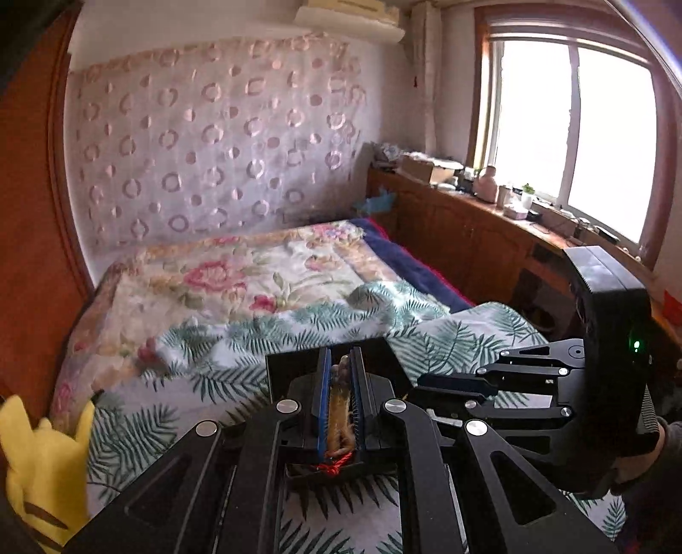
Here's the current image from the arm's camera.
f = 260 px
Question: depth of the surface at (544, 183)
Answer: roughly 124.6 cm

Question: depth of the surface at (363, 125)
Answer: roughly 186.0 cm

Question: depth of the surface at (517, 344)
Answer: roughly 34.4 cm

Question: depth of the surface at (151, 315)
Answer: roughly 71.0 cm

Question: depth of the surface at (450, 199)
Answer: roughly 145.0 cm

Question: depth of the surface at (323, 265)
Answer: roughly 109.0 cm

